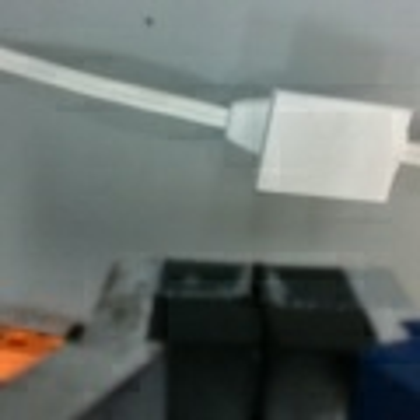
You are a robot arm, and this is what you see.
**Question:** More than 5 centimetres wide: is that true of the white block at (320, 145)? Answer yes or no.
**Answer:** no

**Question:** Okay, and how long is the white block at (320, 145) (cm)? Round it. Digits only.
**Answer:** 4

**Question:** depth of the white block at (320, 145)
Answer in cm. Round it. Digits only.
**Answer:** 16

